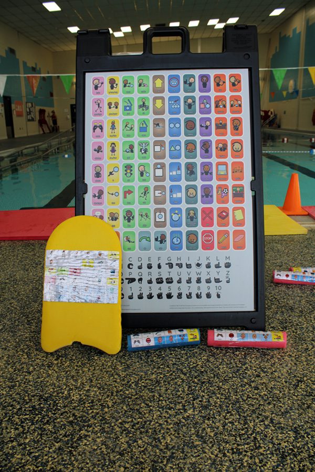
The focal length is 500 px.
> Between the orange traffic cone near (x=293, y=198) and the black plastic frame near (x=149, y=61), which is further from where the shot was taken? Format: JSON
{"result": "orange traffic cone"}
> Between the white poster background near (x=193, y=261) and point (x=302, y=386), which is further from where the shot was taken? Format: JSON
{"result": "white poster background near (x=193, y=261)"}
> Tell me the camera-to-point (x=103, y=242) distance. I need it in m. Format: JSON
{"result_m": 1.73}
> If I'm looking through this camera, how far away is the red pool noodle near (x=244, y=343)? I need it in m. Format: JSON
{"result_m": 1.74}
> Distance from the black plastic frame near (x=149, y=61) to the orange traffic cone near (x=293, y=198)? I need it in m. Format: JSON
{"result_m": 2.39}
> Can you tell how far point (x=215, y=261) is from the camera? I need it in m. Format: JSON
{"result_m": 1.82}
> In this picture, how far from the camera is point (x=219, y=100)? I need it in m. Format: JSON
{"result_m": 1.81}
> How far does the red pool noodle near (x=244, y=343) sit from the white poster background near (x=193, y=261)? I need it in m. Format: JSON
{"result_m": 0.33}
